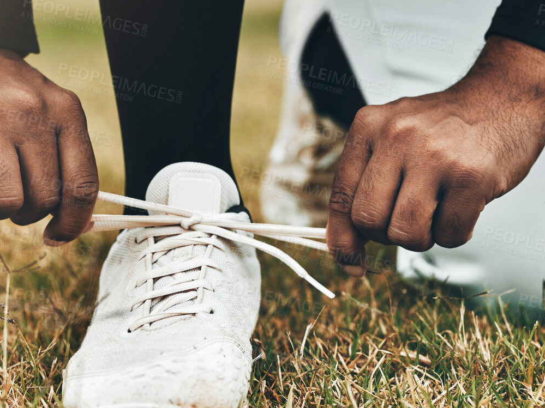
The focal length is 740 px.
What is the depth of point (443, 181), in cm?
41.0
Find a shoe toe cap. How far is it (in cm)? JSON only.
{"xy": [163, 381], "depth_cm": 38.8}
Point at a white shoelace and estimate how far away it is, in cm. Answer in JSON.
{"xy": [195, 236], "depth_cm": 48.5}
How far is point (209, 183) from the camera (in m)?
0.50
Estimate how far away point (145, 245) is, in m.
0.50
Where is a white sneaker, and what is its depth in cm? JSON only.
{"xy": [174, 305], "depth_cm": 45.6}
